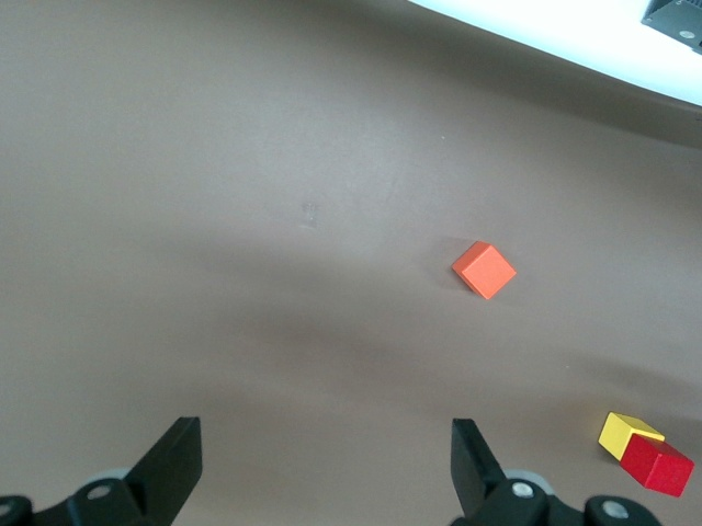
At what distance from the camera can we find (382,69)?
52.2 centimetres

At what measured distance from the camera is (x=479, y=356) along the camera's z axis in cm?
58.2

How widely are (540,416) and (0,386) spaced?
729 mm

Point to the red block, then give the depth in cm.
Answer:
(658, 468), 51.7 cm

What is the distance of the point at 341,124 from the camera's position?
1.735ft

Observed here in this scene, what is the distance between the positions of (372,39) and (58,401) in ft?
2.024

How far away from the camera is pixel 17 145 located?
511 mm

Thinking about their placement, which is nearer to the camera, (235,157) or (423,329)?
(235,157)

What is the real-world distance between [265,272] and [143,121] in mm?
237

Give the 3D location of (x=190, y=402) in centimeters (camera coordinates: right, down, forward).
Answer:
(-22.0, 18.1, 56.8)

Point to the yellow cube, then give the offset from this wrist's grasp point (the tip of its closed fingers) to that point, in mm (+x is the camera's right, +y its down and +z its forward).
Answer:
(627, 435), offset (379, 164, 403)

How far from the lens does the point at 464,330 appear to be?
1.890 ft

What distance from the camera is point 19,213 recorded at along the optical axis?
0.522 meters

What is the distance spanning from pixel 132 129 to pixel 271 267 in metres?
0.238

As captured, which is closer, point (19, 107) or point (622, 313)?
point (19, 107)

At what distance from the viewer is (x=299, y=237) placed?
54.6cm

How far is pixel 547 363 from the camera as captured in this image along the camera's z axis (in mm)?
590

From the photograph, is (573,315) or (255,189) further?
(573,315)

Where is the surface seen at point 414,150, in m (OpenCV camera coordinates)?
(0.076, -0.149, 0.538)
